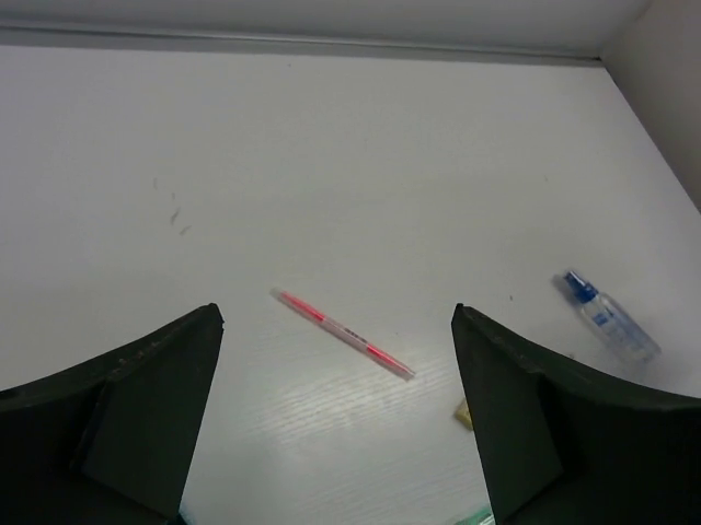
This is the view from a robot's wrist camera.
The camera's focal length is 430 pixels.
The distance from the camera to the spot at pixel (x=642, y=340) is 47.8 centimetres.
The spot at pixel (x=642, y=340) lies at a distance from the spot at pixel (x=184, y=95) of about 57.4 centimetres.
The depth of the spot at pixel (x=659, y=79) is 75.9 centimetres.
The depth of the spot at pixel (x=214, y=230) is 40.5 centimetres.
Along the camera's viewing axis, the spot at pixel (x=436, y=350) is 42.1 centimetres out.
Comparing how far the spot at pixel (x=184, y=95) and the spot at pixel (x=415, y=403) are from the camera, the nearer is the spot at pixel (x=415, y=403).
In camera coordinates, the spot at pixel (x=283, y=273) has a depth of 40.8 centimetres.
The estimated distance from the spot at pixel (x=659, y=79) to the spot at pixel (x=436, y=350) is 70.9 centimetres.
